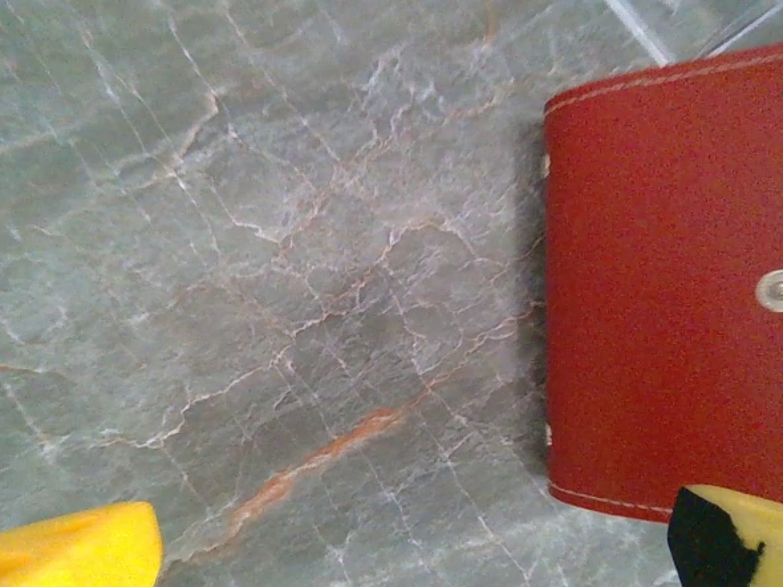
(1) For a straight-on approach to the red card holder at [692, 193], what lateral and vertical repositioning does the gripper need first (cm)?
Solution: Shift 6.3 cm to the right and 4.7 cm up.
(2) What is the depth gap between the gripper fingertips and the red card holder, along the approach direction only (cm)?
Solution: 5.0 cm or so.
